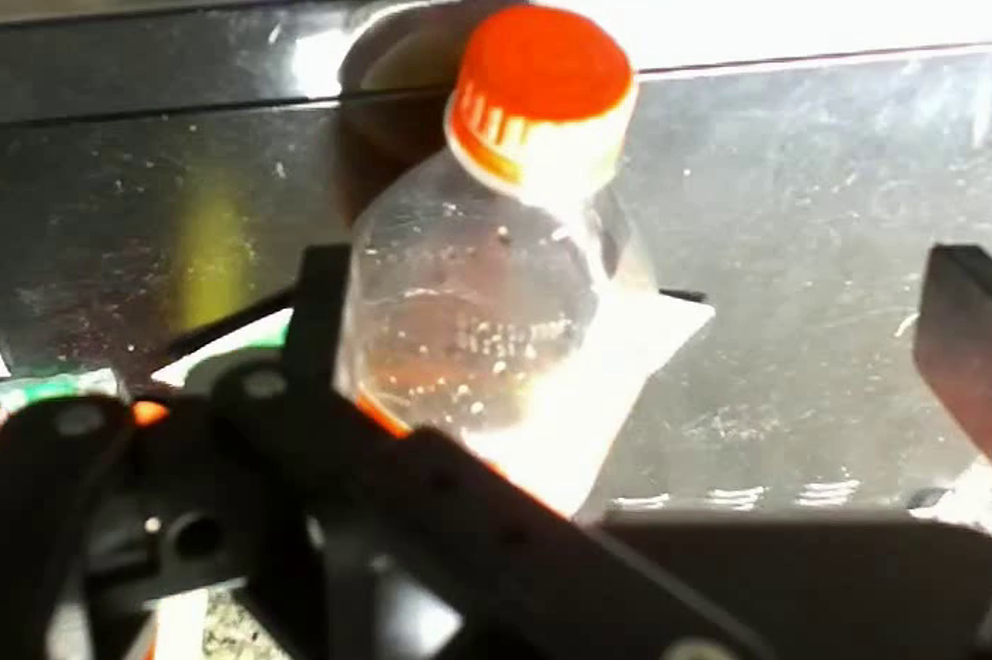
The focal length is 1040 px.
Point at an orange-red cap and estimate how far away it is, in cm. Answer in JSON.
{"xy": [547, 88], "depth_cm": 17.8}
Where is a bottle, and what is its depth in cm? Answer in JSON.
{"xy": [503, 280], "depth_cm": 19.6}
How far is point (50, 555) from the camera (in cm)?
8.8
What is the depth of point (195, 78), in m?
0.221
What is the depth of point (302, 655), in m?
0.106
